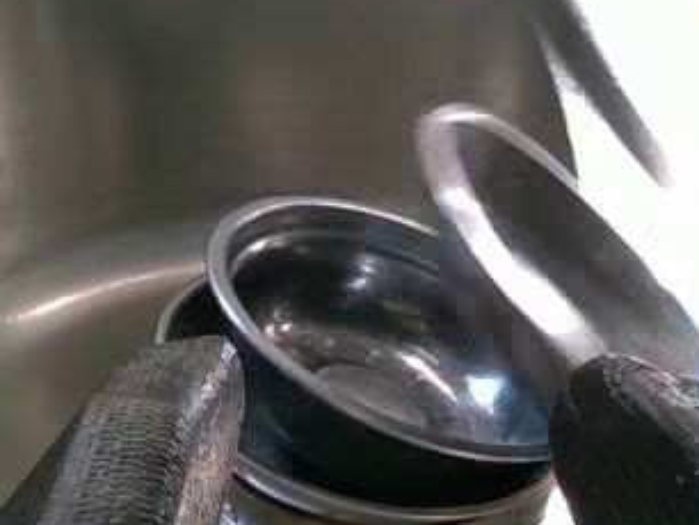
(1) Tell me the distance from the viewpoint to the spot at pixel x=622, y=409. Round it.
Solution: Roughly 3 inches from the viewpoint.
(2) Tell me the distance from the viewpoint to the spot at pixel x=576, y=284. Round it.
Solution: Roughly 13 inches from the viewpoint.
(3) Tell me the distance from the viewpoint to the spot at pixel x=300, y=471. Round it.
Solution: Roughly 12 inches from the viewpoint.
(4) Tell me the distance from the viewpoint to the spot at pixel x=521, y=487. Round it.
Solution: Roughly 12 inches from the viewpoint.
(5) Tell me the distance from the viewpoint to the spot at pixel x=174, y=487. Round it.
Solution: Roughly 3 inches from the viewpoint.
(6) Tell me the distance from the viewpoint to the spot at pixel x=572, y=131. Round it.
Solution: Roughly 21 inches from the viewpoint.
